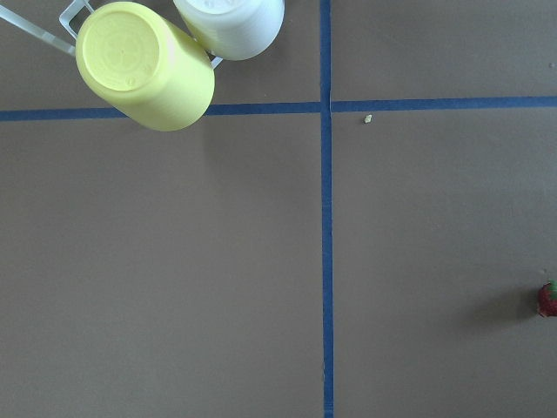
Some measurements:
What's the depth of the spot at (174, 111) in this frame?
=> Roughly 26.5 cm.
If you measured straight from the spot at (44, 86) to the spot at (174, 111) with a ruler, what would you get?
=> About 20.3 cm apart.
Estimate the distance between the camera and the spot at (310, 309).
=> Roughly 39.7 cm.
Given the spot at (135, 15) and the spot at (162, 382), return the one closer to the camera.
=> The spot at (135, 15) is nearer.
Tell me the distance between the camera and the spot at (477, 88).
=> I'd estimate 37.1 cm.
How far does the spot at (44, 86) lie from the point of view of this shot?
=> I'd say 38.4 cm.
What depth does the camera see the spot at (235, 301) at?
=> 39.9 cm or so.
